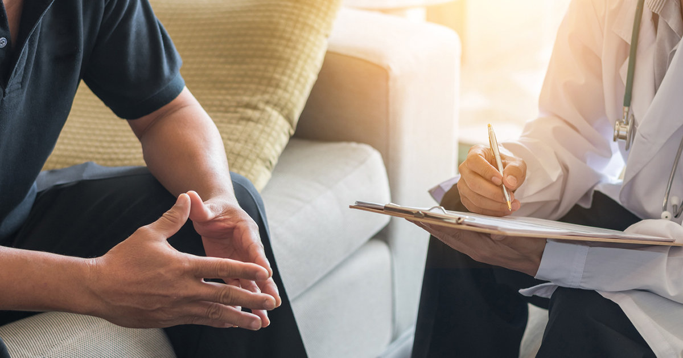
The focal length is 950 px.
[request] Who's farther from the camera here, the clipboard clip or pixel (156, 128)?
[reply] pixel (156, 128)
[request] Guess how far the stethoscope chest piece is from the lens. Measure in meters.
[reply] 1.37
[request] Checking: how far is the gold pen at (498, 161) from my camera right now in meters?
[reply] 1.32
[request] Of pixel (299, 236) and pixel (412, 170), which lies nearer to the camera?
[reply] pixel (299, 236)
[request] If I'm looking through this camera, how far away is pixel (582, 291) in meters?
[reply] 1.27
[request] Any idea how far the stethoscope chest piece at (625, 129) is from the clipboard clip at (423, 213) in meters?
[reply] 0.39
